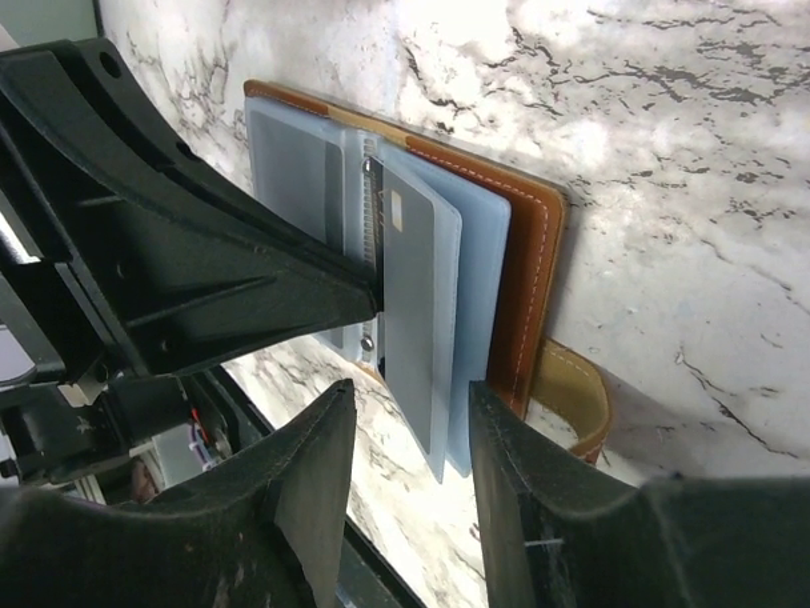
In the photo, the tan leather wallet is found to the right of the gripper.
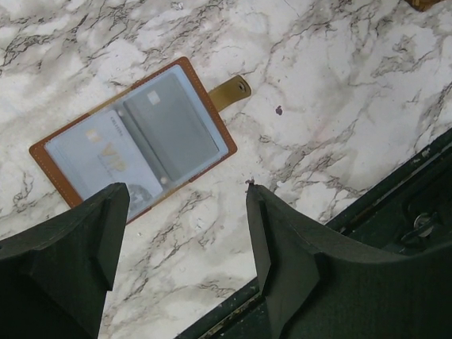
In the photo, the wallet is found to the left of the gripper.
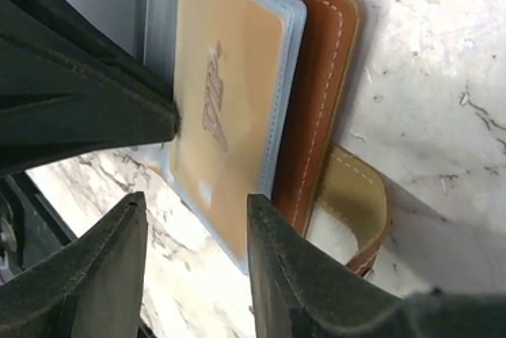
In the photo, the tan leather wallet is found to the right of the gripper.
